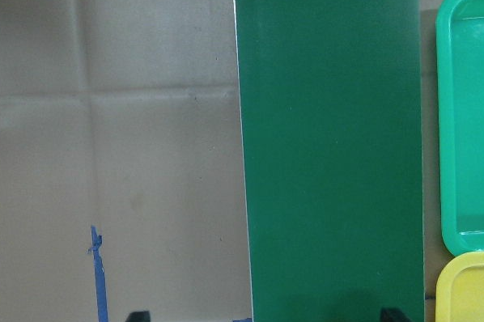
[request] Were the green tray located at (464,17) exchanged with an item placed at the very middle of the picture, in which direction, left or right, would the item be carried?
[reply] Right.
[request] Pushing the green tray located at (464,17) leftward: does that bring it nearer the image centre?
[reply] Yes.
